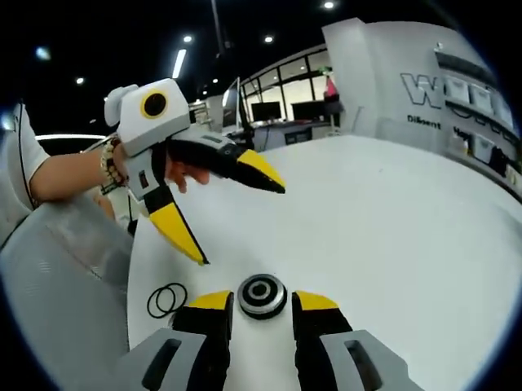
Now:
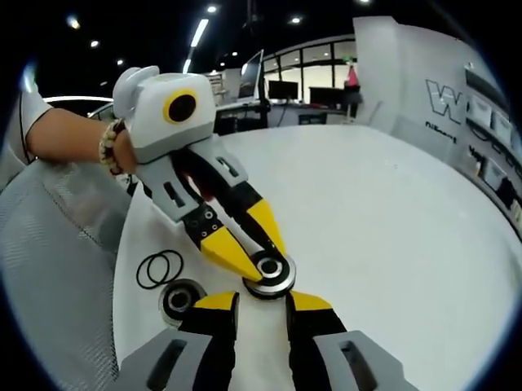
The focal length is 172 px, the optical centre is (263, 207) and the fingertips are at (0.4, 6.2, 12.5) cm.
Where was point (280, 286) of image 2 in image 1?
[270, 305]
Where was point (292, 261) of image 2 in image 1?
[281, 282]
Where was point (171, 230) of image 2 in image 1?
[175, 265]
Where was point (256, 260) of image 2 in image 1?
[248, 284]
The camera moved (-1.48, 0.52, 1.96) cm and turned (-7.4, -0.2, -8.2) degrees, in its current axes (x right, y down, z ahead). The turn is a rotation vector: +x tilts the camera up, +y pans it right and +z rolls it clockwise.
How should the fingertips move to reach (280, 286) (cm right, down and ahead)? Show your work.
Match in image 1: (270, 305)
Lens distortion: too large to triangulate
Estimated depth ~ 11.6 cm
Right of the camera ~ 1.3 cm
Down from the camera ~ 5.8 cm
From the fingertips = (right, down, depth) - fingertips = (1.3, 5.8, 11.6) - (0.4, 6.2, 12.5) = (0.9, -0.4, -0.9) cm
If I closed now, would that point be between the fingertips? yes
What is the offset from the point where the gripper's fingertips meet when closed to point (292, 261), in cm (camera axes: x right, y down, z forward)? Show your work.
Match in image 1: (281, 282)
Lens distortion: small
Corrected for the turn = (281, 282) rotated by (7.4, 0.2, 8.2) degrees = (272, 259)
Disparity in x = 272 - 292 = -20 px
Pixels from centre = 272 - 263 = 9 px
Depth = (focal length * move right - pixels from centre * move ahead) / disparity = (172 * (-1.48) - 9 * 1.96) / (-20) = (-254.56 - 17.64) / (-20) = -272.2 / (-20) = 13.6 cm
Right of the camera ~ 2.4 cm
Down from the camera ~ 4.5 cm
From the fingertips = (right, down, depth) - fingertips = (2.4, 4.5, 13.6) - (0.4, 6.2, 12.5) = (2.0, -1.7, 1.1) cm
If I closed now, would that point be between the fingertips? maybe
